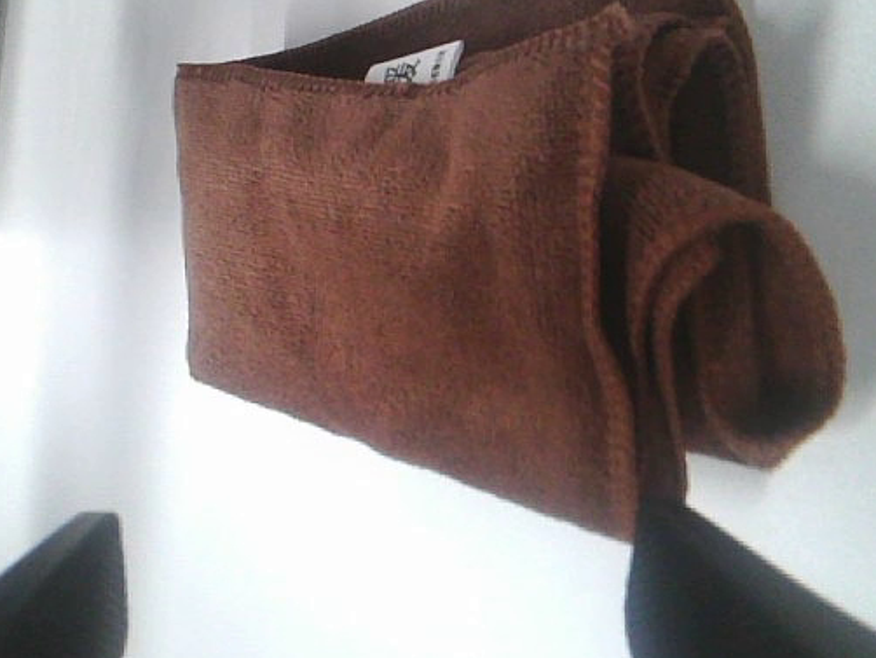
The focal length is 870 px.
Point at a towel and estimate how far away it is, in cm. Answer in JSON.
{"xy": [475, 253], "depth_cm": 17.2}
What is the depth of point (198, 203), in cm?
23.7
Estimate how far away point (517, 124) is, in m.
0.160
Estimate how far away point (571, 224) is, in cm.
15.3
